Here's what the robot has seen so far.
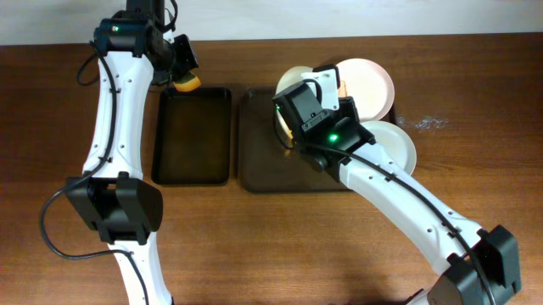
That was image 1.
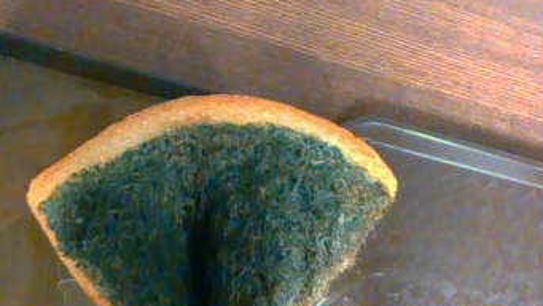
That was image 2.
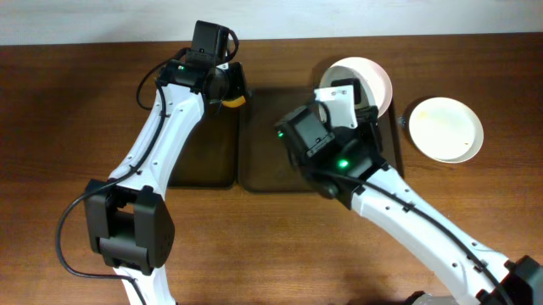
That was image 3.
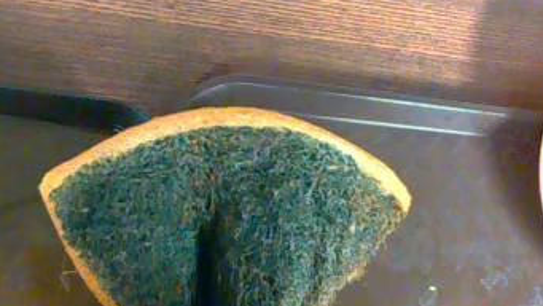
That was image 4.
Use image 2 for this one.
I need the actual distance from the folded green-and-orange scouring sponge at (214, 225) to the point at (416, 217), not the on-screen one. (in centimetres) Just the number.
29.9
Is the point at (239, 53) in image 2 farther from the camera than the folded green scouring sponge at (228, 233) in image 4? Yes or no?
Yes
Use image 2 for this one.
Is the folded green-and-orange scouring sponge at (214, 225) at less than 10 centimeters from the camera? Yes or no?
Yes
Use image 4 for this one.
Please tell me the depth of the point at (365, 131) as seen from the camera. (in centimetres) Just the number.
30.1
